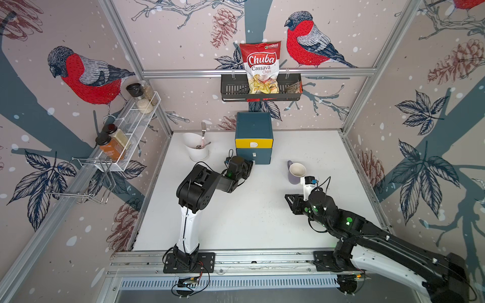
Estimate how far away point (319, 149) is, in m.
1.131
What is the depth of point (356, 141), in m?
1.152
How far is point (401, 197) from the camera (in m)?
0.826
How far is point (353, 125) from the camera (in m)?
1.193
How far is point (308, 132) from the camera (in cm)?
125.0
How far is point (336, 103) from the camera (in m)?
1.150
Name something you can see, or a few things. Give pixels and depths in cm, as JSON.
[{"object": "metal fork", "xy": [204, 126], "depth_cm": 104.6}, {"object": "white utensil cup", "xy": [201, 153], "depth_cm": 102.6}]
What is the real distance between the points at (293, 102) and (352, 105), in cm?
36.1
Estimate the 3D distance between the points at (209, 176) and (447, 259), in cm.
65.9
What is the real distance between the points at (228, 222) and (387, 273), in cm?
59.8
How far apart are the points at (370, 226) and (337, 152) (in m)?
0.645
